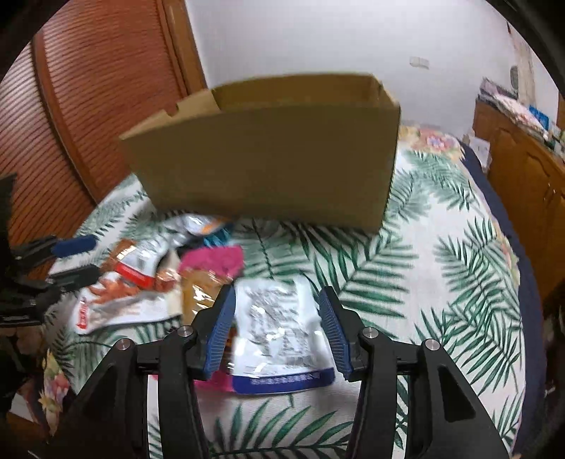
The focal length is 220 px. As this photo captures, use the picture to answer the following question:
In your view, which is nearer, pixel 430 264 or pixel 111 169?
pixel 430 264

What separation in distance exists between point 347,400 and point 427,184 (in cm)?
27.4

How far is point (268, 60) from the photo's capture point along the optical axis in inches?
56.81

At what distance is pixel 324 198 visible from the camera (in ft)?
0.62

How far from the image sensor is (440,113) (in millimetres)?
1300

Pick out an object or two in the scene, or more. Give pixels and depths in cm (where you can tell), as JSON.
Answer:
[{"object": "wooden slatted door", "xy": [92, 99]}, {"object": "bedspread", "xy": [441, 282], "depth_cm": 14.7}]

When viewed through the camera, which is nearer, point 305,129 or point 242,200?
point 305,129

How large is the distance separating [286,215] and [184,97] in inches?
45.08

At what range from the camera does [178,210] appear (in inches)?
10.99

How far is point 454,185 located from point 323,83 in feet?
0.85

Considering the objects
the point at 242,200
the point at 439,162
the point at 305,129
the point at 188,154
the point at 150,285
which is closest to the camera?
the point at 305,129

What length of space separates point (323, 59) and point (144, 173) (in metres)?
1.83

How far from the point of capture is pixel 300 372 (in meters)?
0.12

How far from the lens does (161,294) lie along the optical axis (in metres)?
0.18

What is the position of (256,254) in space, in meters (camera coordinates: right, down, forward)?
(-0.019, 0.019, 0.205)

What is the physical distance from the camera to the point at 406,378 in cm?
10.6

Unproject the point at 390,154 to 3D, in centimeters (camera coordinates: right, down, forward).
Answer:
(8.3, -5.8, 13.5)

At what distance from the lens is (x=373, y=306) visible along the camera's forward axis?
150 millimetres
